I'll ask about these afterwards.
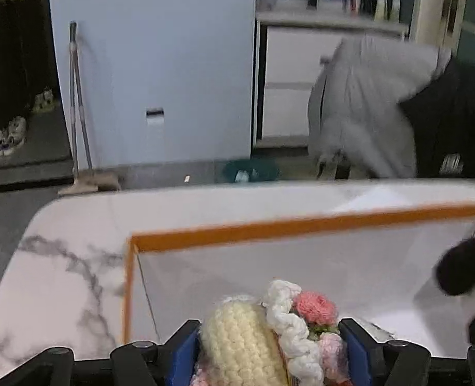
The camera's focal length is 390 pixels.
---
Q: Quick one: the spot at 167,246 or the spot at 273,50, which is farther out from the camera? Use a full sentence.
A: From the camera's viewpoint, the farther of the spot at 273,50 and the spot at 167,246 is the spot at 273,50.
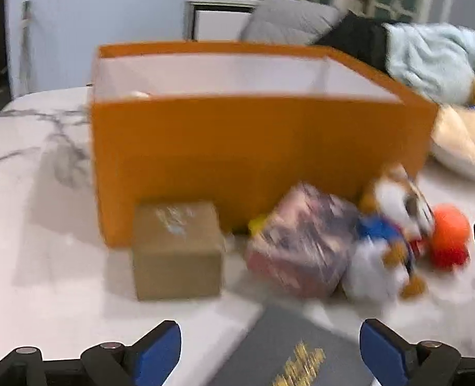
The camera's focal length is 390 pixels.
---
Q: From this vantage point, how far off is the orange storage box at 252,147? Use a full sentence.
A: The orange storage box at 252,147 appears at a camera distance of 27.0 cm.
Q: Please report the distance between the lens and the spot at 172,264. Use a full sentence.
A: The z-distance from the camera to the spot at 172,264 is 22.9 cm.
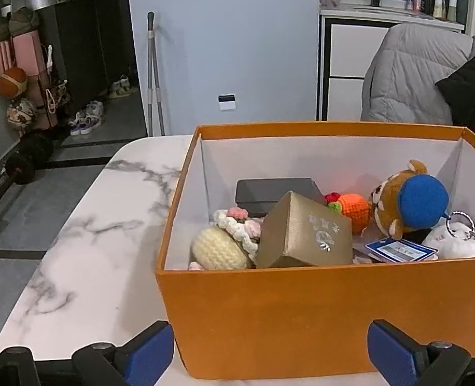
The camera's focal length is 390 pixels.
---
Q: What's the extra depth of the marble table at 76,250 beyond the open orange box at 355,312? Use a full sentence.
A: Subtracting the depth of the open orange box at 355,312 from that of the marble table at 76,250 gives 19.9 cm.
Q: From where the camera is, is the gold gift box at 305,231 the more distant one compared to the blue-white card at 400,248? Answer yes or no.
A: no
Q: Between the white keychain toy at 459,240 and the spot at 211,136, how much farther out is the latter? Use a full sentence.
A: Seen from the camera, the spot at 211,136 lies further off than the white keychain toy at 459,240 by about 10.7 cm.
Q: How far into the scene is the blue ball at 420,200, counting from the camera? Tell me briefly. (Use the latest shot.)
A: The depth of the blue ball at 420,200 is 29.2 cm.
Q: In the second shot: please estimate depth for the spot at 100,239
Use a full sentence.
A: The z-distance from the camera to the spot at 100,239 is 29.6 cm.
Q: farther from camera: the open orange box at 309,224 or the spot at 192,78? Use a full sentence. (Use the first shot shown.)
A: Between the spot at 192,78 and the open orange box at 309,224, the one that lies farther from the camera is the spot at 192,78.
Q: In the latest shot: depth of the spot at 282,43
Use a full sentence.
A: The spot at 282,43 has a depth from the camera of 177.4 cm.
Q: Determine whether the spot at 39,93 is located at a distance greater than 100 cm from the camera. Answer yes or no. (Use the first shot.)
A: yes
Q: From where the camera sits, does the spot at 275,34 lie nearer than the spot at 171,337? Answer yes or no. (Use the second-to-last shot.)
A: no
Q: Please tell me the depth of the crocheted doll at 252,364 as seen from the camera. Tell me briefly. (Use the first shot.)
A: The crocheted doll at 252,364 sits 11.5 cm from the camera.
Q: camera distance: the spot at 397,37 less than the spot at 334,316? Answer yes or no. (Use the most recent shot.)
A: no
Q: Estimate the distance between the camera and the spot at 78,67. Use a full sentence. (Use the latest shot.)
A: The camera is separated from the spot at 78,67 by 277.3 cm.
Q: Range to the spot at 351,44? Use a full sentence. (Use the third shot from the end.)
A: From the lens, the spot at 351,44 is about 85.4 cm away.
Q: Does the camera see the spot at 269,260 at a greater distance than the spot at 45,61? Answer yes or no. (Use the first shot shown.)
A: no
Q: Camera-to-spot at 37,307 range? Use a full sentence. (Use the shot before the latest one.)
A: From where the picture was taken, the spot at 37,307 is about 23.1 cm away.
